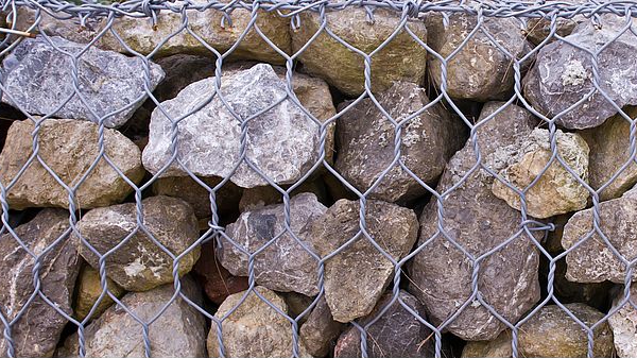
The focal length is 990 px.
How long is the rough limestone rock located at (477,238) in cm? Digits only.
17.7
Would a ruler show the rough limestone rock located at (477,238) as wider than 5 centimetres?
yes
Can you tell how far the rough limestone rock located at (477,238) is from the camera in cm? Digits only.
73.4
